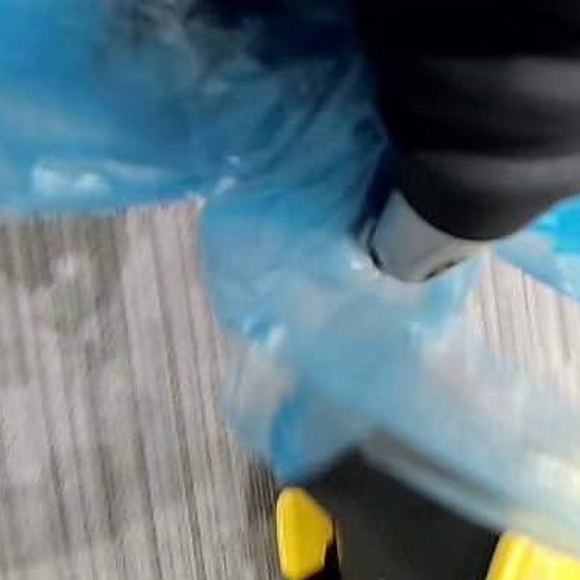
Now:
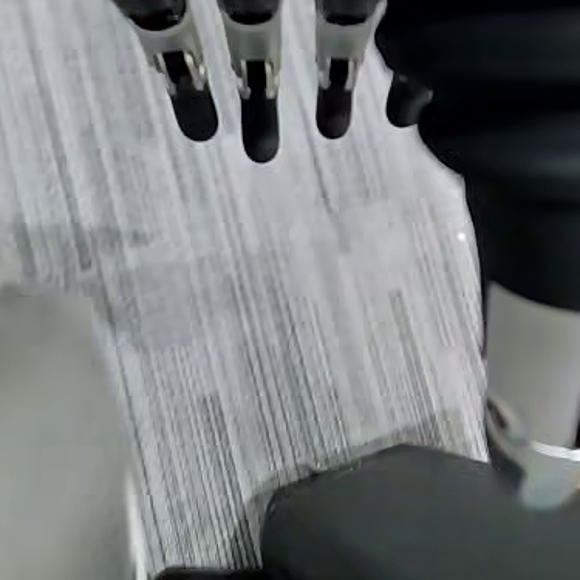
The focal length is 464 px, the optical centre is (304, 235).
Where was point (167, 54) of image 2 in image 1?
moved
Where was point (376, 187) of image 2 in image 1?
hidden
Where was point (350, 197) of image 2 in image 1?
hidden
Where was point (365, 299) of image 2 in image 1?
hidden
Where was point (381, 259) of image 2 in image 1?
hidden
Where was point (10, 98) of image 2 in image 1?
hidden
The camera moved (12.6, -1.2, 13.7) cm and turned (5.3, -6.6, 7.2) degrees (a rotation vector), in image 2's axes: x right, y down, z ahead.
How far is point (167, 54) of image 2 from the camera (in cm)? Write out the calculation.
Match in image 1: it moved, so can't triangulate
Estimated depth ~ 15.0 cm
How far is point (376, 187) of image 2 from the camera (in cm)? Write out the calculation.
Match in image 1: hidden, so can't triangulate
Estimated depth ~ 67.8 cm
